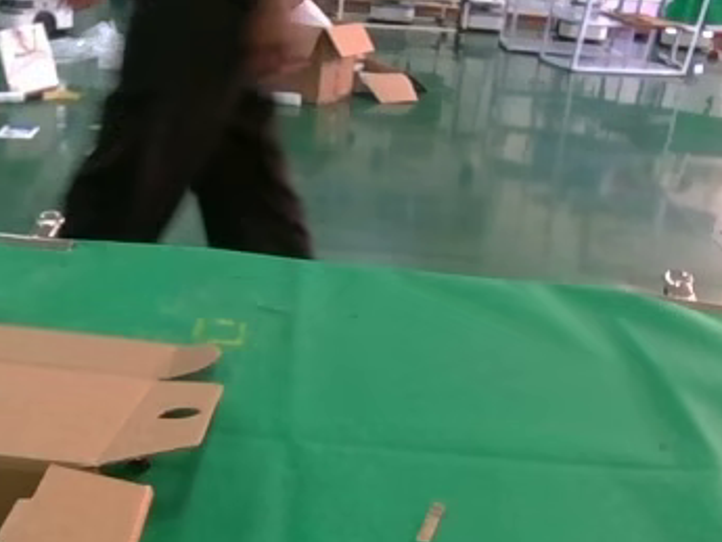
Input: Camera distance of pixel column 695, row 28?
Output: 529.4 cm.
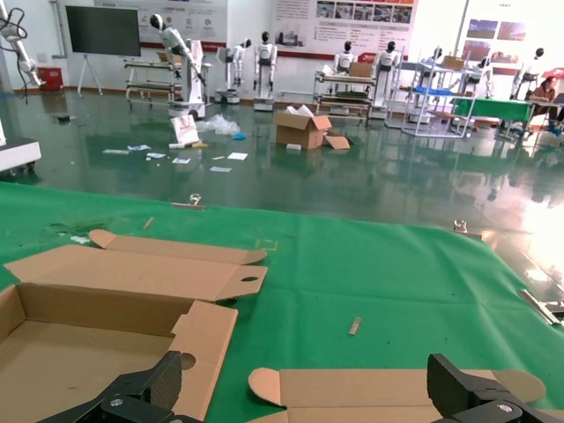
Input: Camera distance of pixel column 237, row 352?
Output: 39.7 cm.
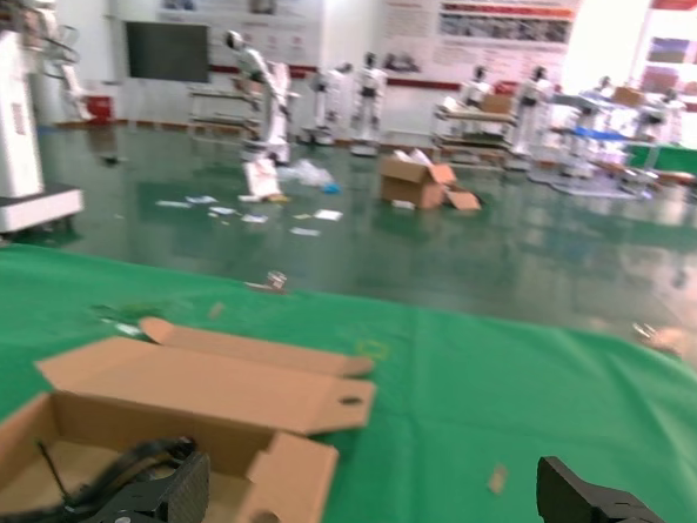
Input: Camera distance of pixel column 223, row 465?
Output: 39.8 cm.
